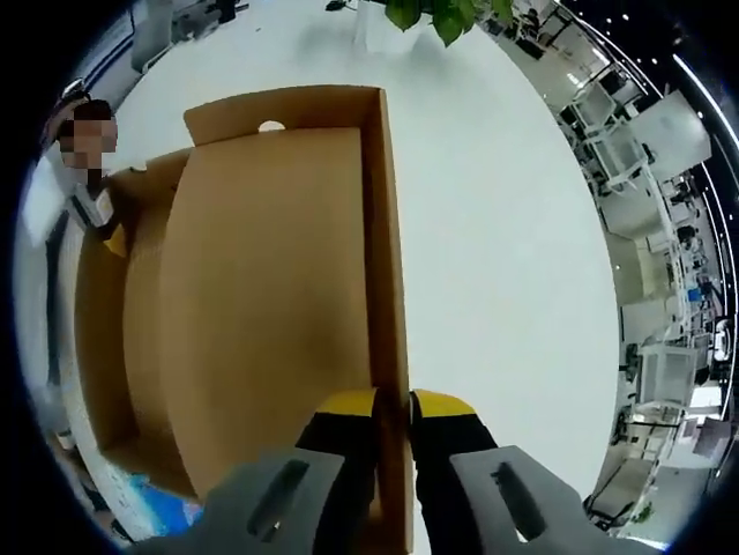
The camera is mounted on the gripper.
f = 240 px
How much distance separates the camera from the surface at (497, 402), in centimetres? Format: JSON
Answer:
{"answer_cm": 26.6}
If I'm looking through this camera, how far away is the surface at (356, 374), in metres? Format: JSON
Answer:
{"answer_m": 0.146}
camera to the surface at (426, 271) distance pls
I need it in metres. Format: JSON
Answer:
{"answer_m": 0.273}
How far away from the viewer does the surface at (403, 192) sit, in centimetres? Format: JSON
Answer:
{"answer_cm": 28.5}
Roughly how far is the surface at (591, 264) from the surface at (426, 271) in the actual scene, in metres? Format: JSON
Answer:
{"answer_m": 0.404}
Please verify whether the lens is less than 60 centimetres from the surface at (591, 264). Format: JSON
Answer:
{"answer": true}
